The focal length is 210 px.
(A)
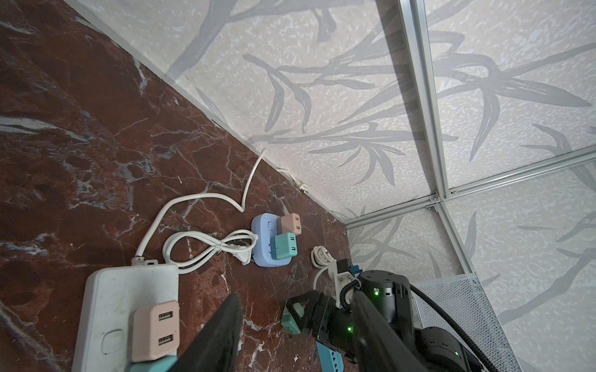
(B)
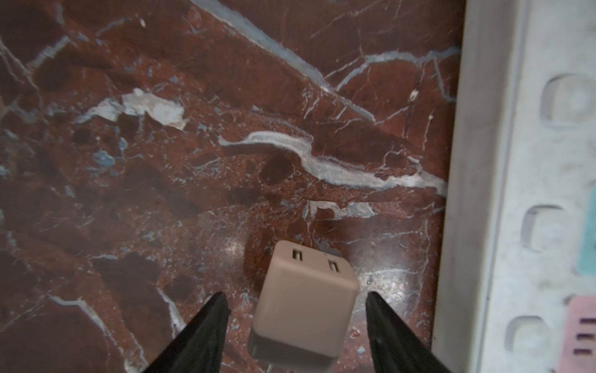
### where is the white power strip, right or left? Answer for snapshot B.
Right.

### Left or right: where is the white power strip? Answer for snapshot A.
Left.

